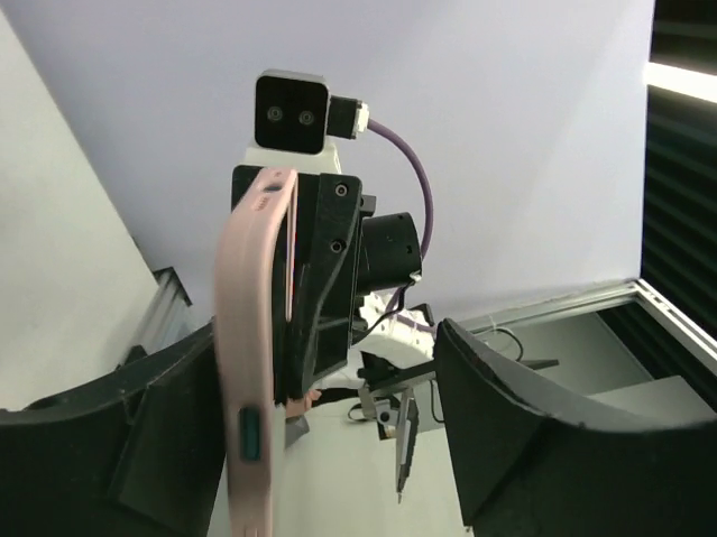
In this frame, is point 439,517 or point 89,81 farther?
point 439,517

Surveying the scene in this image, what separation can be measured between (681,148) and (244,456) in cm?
289.9

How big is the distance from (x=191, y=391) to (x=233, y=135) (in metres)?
0.690

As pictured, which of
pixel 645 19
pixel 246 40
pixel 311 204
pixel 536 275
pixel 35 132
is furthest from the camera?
pixel 536 275

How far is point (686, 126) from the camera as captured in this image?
2.279 metres

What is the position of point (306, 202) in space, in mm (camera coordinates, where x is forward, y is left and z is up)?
(218, 25, 33)

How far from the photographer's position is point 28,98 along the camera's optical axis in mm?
566

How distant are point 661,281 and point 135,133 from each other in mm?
3019

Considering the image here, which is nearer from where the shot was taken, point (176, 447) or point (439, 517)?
point (176, 447)

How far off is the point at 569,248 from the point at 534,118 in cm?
28.7

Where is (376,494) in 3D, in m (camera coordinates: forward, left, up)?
(2.568, -0.105, -1.333)

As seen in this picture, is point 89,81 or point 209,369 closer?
point 209,369

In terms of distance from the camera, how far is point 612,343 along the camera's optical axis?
3.204 m

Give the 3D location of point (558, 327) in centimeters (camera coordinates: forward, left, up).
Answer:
(340.7, -154.6, -46.1)

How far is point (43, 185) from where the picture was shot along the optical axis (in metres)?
0.553

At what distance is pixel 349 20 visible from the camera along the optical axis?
0.656 m

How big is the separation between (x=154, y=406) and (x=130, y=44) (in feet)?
2.366

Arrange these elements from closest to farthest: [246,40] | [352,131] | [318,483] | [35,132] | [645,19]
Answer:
[352,131]
[35,132]
[246,40]
[645,19]
[318,483]

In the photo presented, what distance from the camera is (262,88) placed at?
23.6cm

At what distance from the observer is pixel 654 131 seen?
2.498 m

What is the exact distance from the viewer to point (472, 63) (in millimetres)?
708

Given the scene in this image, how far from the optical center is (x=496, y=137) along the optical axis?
77.4 cm

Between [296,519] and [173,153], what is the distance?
2.457 m
